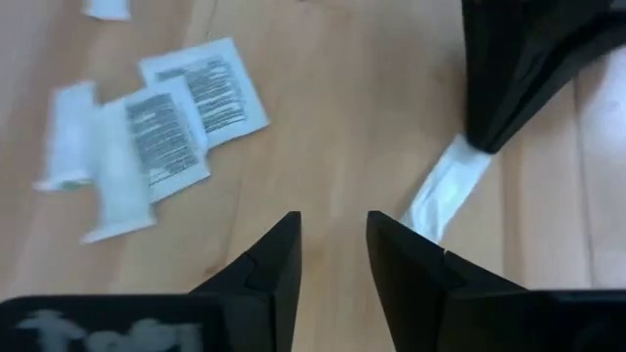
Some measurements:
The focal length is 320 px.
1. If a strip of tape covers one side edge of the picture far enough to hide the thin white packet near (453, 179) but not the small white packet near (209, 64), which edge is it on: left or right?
right
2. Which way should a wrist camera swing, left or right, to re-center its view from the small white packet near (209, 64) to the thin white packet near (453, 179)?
right
